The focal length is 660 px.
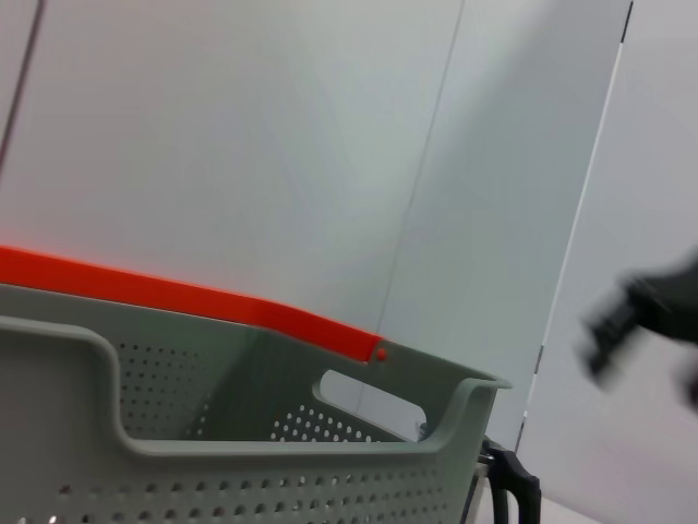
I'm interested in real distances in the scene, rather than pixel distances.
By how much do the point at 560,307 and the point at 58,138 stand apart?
2.435 feet

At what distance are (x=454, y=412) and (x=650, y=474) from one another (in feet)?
2.104

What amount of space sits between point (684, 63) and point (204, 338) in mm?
763

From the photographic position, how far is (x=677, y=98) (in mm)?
908

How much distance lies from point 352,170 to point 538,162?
340 mm

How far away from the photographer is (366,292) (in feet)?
2.237

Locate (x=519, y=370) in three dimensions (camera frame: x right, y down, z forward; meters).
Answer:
(0.251, 0.147, 0.942)

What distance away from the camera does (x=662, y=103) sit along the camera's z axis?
0.919 meters

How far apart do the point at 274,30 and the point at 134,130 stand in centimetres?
14.6

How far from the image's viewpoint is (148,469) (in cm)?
23.3

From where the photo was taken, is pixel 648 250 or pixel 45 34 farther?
pixel 648 250

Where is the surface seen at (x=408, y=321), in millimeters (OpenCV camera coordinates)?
(74, 62, 741)

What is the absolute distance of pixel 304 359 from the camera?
0.541 meters

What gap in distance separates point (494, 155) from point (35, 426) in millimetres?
674

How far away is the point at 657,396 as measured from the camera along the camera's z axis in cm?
87.3

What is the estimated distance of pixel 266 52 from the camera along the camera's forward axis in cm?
53.5

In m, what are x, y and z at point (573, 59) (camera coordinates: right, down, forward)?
(0.300, -0.269, 0.871)

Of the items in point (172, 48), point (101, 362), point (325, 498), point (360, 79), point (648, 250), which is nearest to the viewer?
point (101, 362)

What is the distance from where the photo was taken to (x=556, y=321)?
965 mm

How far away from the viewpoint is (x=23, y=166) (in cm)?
42.5

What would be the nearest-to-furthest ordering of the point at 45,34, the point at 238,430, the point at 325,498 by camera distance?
the point at 325,498
the point at 45,34
the point at 238,430

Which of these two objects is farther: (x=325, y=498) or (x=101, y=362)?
(x=325, y=498)

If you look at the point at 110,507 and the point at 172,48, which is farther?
the point at 172,48
